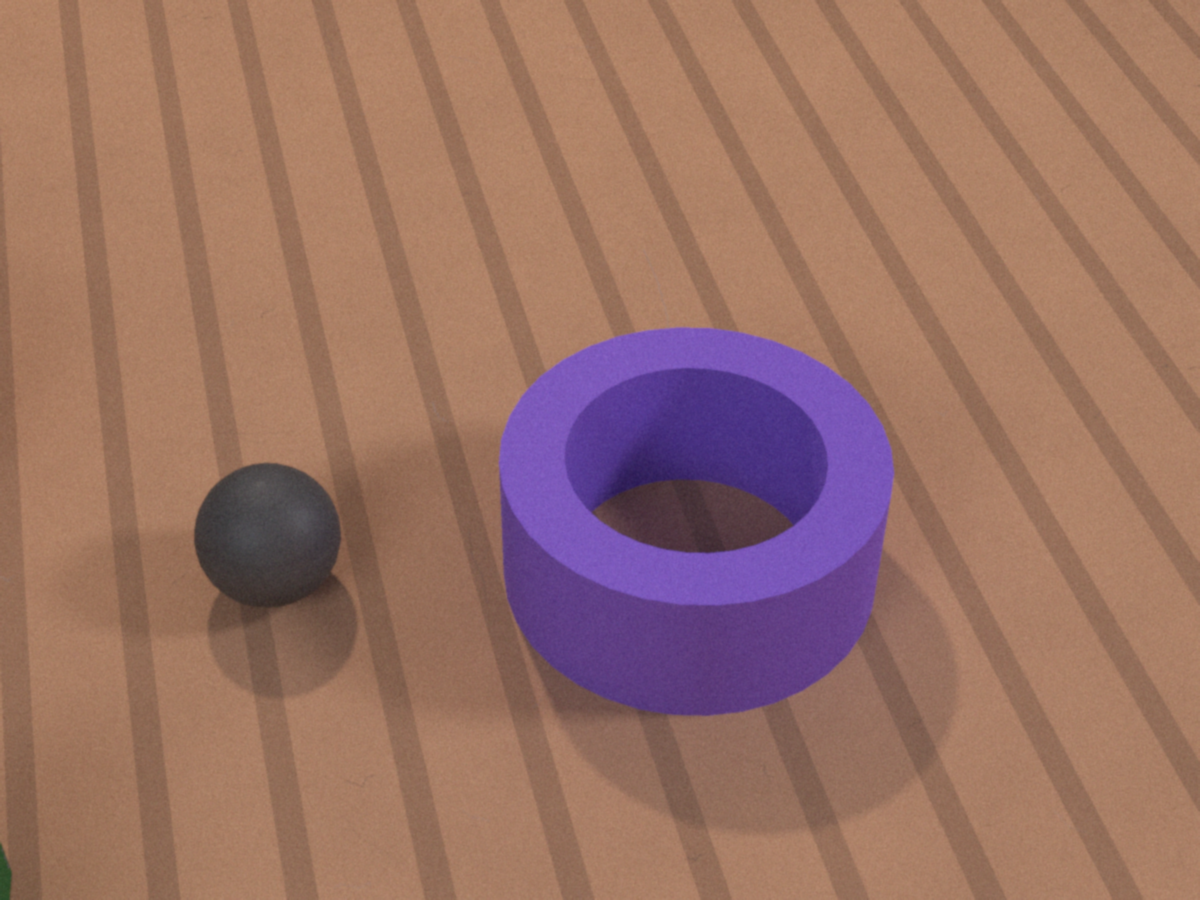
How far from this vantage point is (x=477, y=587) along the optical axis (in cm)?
57.2

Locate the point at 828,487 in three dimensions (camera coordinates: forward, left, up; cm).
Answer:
(53.6, -6.5, -1.1)

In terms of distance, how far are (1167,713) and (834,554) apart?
11.1 centimetres

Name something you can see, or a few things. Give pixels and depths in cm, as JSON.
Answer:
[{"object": "ball", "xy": [267, 535], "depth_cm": 53.6}]

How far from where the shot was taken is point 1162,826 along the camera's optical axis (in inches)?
20.19

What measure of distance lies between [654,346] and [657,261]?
4.42 inches

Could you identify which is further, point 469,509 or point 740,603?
point 469,509

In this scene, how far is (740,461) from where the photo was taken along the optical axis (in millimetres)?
595

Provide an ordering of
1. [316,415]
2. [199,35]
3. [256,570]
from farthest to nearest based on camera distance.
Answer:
[199,35] > [316,415] > [256,570]

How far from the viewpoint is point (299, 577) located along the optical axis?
54.4 cm

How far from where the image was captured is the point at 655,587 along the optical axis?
1.670 feet

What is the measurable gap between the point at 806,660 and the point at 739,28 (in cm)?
35.3

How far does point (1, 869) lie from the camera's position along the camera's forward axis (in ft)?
1.596

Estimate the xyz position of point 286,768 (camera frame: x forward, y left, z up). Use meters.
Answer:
(0.524, 0.087, -0.088)

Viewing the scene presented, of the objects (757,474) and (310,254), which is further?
(310,254)

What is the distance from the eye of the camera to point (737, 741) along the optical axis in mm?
532

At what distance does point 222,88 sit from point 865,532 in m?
0.369

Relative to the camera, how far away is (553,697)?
0.543 meters
